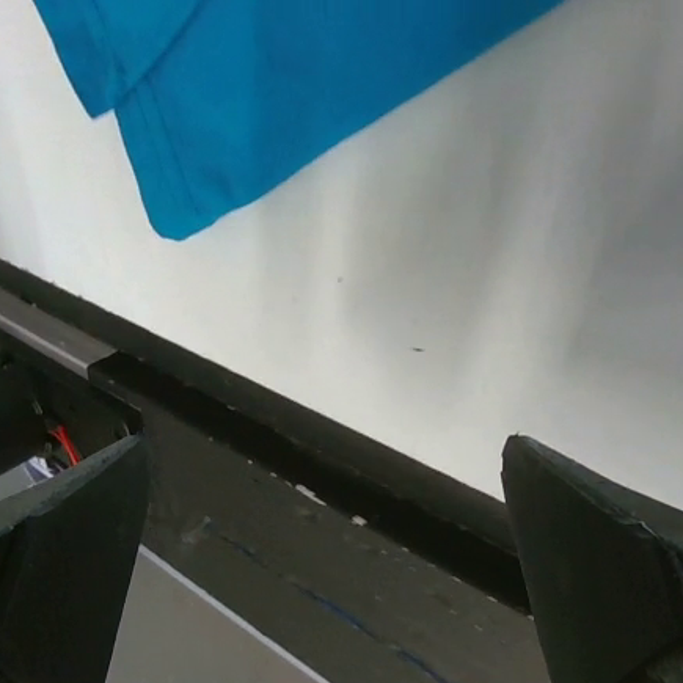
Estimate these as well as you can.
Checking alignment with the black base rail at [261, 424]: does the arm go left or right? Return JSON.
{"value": "left"}
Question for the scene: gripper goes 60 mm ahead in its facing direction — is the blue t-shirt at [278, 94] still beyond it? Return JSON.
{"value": true}
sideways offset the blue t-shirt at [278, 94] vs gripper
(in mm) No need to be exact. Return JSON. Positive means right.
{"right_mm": -15}
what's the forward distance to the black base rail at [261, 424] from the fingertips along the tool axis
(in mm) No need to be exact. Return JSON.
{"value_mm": 80}
